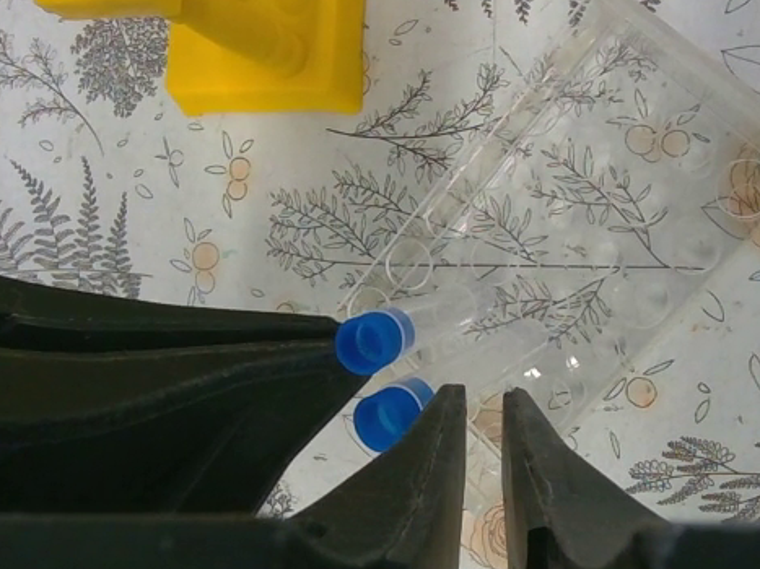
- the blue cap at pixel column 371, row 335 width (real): 1.2 centimetres
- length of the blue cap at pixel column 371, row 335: 1.8 centimetres
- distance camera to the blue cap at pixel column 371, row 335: 15.5 centimetres
